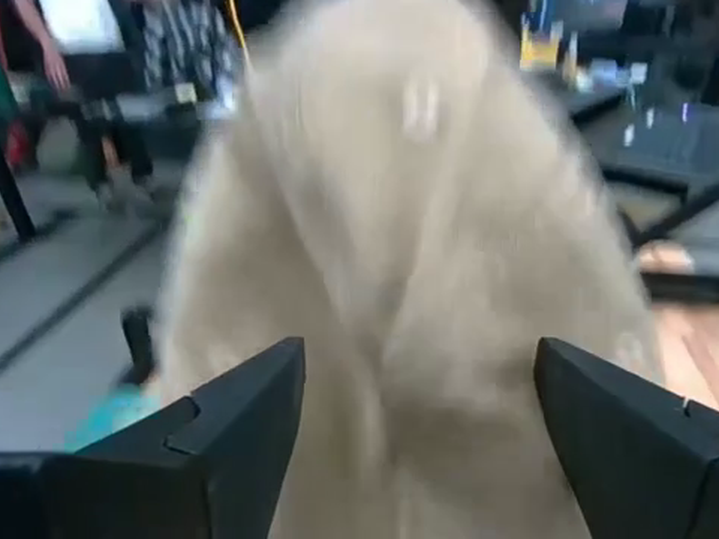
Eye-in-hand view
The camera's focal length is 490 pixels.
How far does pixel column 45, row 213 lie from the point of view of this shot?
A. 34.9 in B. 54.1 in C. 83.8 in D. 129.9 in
D
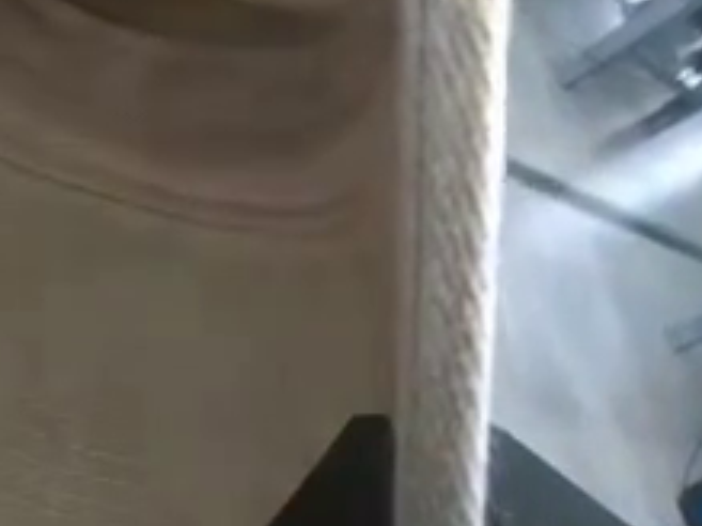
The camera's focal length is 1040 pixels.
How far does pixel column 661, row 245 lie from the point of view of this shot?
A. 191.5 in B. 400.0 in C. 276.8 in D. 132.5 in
D
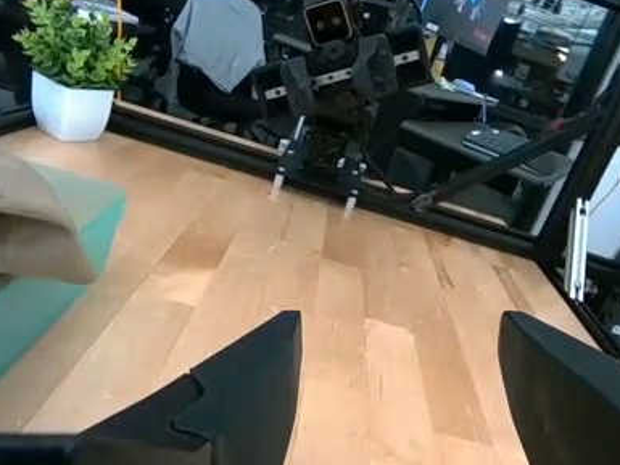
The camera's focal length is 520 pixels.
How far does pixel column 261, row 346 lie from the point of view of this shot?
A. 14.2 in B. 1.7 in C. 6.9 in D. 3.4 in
D
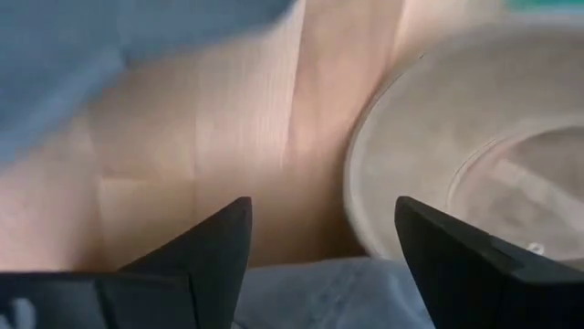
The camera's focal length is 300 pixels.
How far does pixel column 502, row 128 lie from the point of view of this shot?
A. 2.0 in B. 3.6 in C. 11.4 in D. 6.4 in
D
